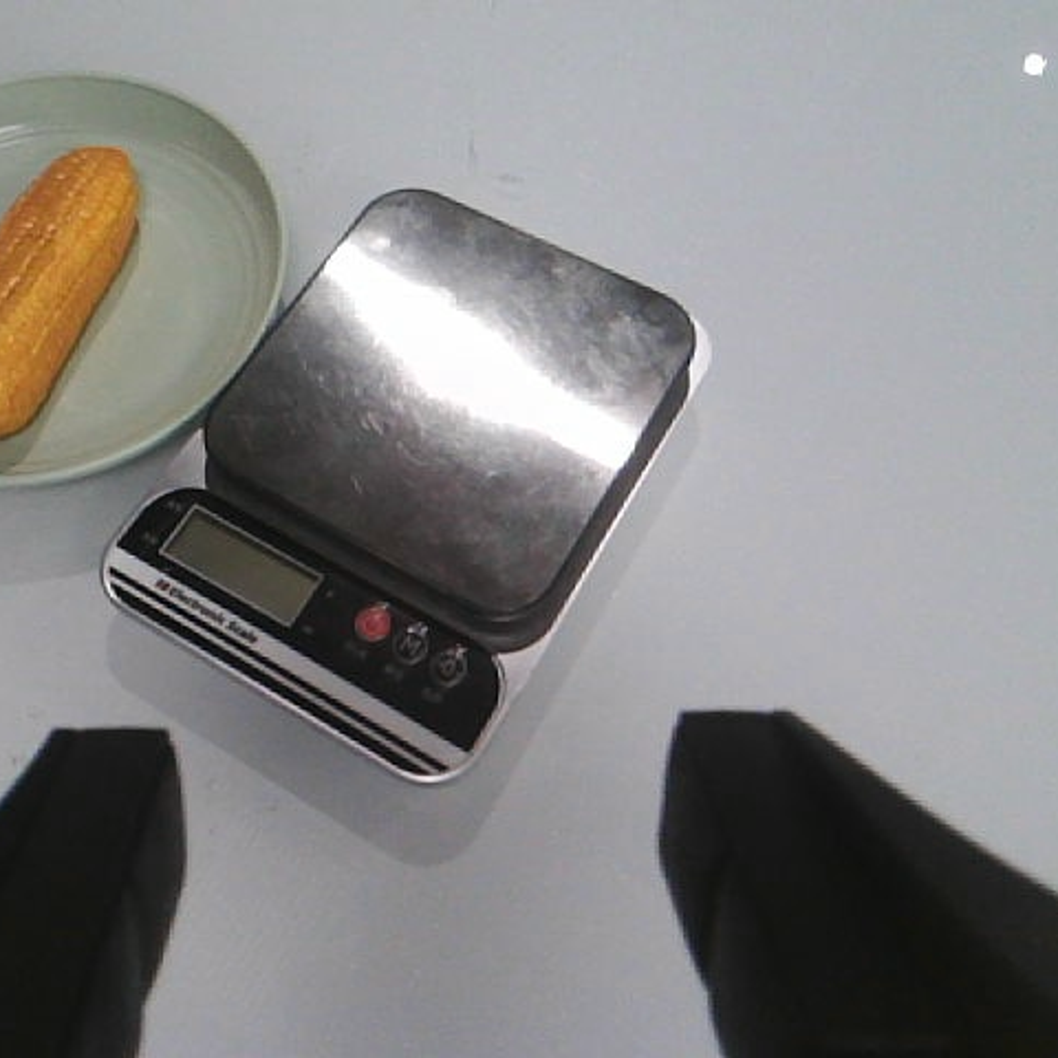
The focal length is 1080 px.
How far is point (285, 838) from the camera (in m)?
0.35
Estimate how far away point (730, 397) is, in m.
0.42
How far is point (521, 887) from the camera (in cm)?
34.2
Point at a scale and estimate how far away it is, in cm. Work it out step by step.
Pixel: (386, 512)
Opposite edges: (269, 694), (542, 241)
Size in the image = sqrt((542 - 269)^2 + (694 - 241)^2) = 529 px
Real size ≈ 19.3 cm
Depth = focal length * real size / size in the image = 1080 * 19.3 / 529 = 39.4 cm
